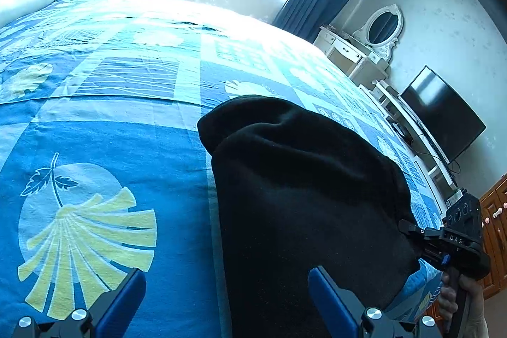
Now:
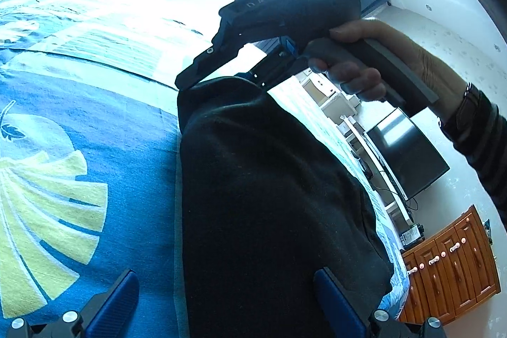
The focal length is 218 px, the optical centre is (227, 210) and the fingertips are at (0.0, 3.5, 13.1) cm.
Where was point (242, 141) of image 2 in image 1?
[265, 161]
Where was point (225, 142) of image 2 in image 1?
[249, 164]
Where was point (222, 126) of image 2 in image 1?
[245, 148]
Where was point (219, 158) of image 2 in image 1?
[244, 181]
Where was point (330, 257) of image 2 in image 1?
[350, 250]
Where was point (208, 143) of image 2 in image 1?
[233, 168]
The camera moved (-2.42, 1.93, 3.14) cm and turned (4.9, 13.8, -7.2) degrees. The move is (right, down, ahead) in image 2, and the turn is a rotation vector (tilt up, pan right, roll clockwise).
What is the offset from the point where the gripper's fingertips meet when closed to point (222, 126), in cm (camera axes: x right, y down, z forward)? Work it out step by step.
In image 1: (245, 148)
Lens distortion: small
Without the rotation = (245, 148) rotated by (-4.9, -13.8, 7.2) degrees = (199, 167)
Parallax in y = 167 - 126 = 41 px
Pixels from centre = 167 - 210 = -43 px
Depth = (focal length * move down - pixels from centre * move ahead) / parallax = (218 * 1.93 - (-43) * 3.14) / 41 = (420.74 - (-135.02)) / 41 = 555.76 / 41 = 13.6 cm
Right of the camera ~ -0.3 cm
Down from the camera ~ -5.5 cm
Offset = (right, down, depth) - fingertips = (-0.3, -5.5, 13.6) - (0.0, 3.5, 13.1) = (-0.3, -9.0, 0.5) cm
If I closed now, would that point be between the fingertips? no
